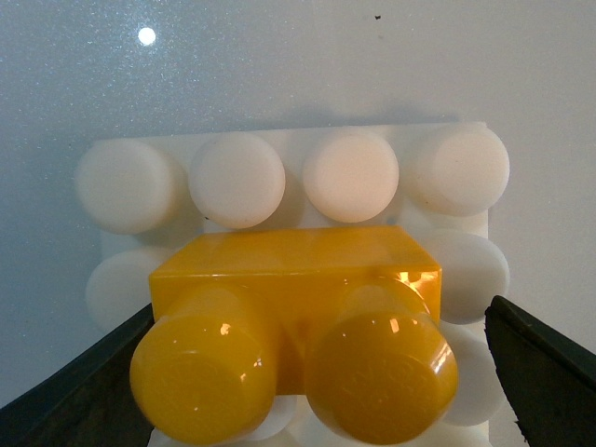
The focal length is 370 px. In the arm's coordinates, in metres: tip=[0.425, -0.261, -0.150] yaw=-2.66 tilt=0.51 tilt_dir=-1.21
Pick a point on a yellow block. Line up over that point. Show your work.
Yellow block: at (293, 308)
Where the gripper would land: (330, 306)
Offset right in the picture ≈ -0.013 m
Offset up in the picture ≈ 0.006 m
Picture right, in the arm's axes = (cos(yaw), sin(yaw)) = (cos(-2.66), sin(-2.66)) = (-0.886, -0.463)
Picture up, in the arm's axes = (-sin(yaw), cos(yaw)) = (0.463, -0.886)
Move = offset right × picture right + offset up × picture up = -0.013 × (-0.886, -0.463) + 0.006 × (0.463, -0.886) = (0.014, 0.001) m
New position = tip + move = (0.425, -0.261) + (0.014, 0.001) = (0.439, -0.260) m
Length of the move = √(0.014² + 0.001²) = 0.014 m
Lined up to begin with (within 0.02 m)? 0.014 < 0.02, so yes
